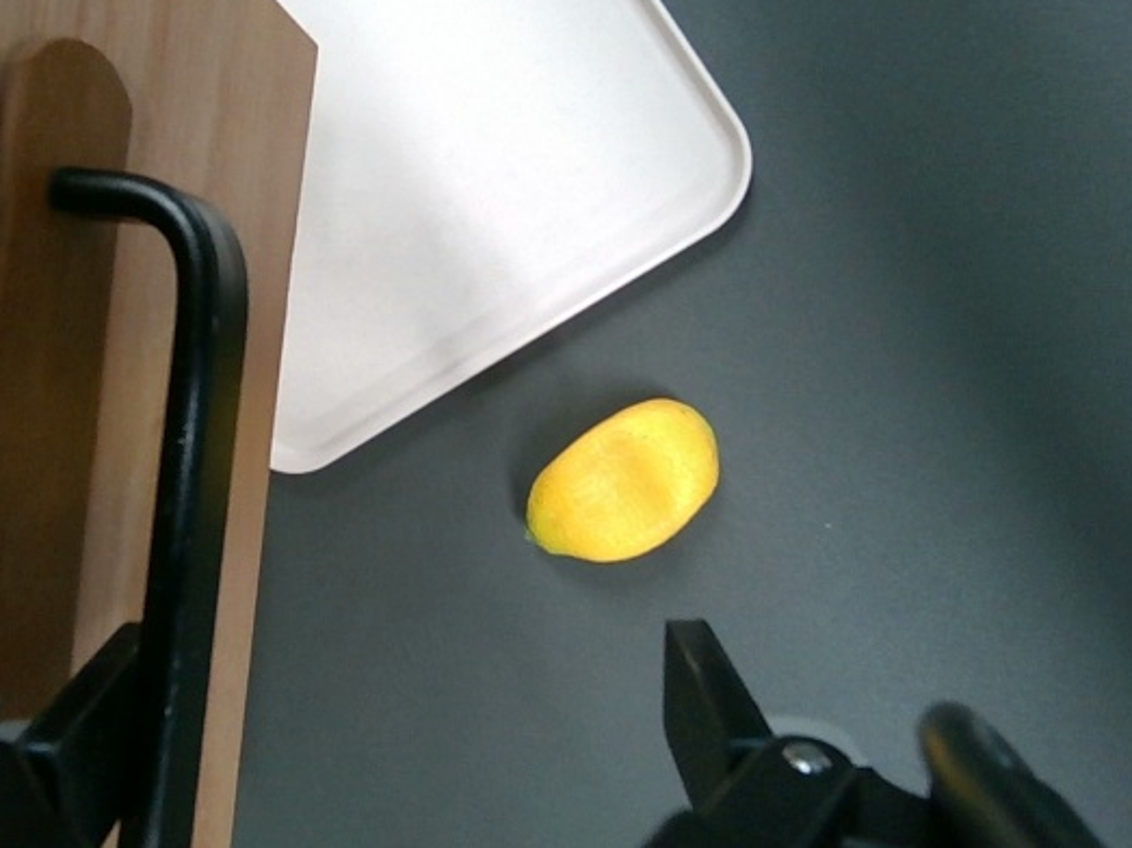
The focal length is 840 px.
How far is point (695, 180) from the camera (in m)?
0.362
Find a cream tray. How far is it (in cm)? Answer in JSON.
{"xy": [475, 109], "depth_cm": 38.3}
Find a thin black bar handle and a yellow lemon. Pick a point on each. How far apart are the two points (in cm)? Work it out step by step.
Thin black bar handle: pixel (204, 481), depth: about 12.4 cm
Yellow lemon: pixel (620, 481), depth: about 33.0 cm
Difference in the image plane: about 10.6 cm
Depth difference = 33.0 - 12.4 = 20.6 cm
Distance = sqrt(difference in the image plane^2 + depth difference^2) = sqrt(10.6^2 + 20.6^2) = 23.2 cm
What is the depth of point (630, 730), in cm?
36.6
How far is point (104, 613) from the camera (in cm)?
15.8
